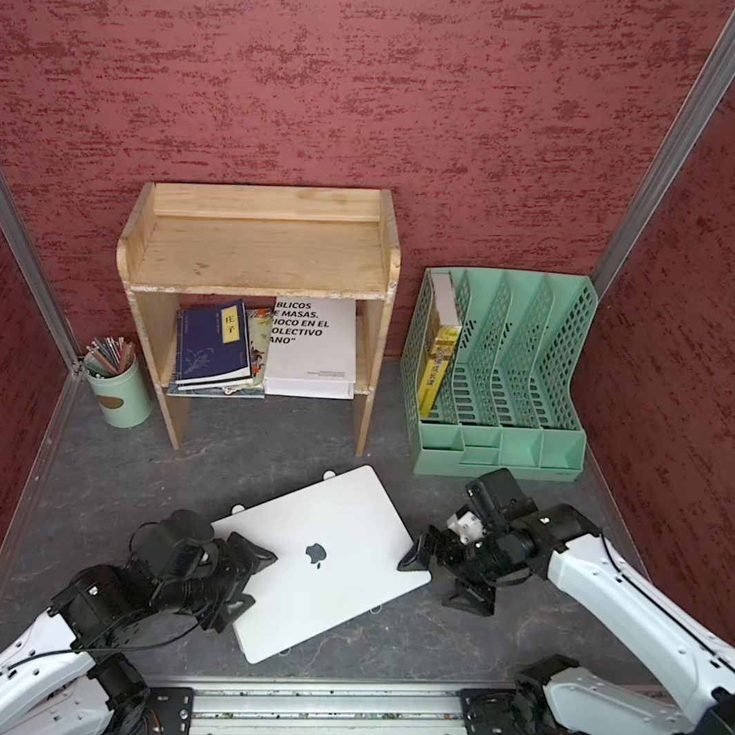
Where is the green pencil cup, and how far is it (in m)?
(130, 407), 1.066 m
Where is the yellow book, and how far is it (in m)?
(429, 391), 1.048 m
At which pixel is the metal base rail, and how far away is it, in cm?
(166, 734), 73.7 cm
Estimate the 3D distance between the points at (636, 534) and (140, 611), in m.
0.967
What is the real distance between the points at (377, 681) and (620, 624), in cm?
42.1
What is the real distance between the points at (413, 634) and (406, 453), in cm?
36.4
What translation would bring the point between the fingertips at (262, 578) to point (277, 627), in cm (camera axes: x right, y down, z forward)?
2.1, 7.2, 0.2
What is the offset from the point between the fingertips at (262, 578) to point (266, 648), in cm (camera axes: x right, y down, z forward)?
0.7, 9.6, -1.2
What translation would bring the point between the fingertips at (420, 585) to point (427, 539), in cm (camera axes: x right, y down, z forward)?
-0.4, -8.6, -5.5
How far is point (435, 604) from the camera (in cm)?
86.9
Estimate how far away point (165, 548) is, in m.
0.540
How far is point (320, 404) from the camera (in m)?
1.151
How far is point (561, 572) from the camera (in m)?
0.549
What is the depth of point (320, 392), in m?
0.873
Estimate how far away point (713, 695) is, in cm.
41.4
